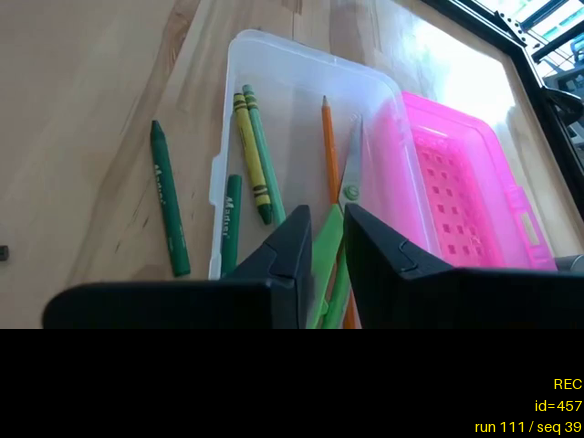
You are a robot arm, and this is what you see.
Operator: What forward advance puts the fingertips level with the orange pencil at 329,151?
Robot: 0.115 metres from the fingertips.
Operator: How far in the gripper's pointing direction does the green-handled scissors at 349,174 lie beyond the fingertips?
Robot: That'd be 0.109 metres.
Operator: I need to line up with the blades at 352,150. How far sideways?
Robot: Approximately 0.032 metres right.
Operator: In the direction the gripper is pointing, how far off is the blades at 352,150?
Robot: Estimated 0.128 metres.
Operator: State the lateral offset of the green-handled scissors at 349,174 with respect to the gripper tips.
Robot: 0.028 metres right to line up with the green-handled scissors at 349,174.
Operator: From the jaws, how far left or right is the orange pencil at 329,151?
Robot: 0.012 metres right, roughly.
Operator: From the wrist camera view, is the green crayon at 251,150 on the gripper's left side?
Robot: Yes.
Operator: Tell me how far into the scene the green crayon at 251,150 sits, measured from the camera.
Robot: Close to 0.189 metres.
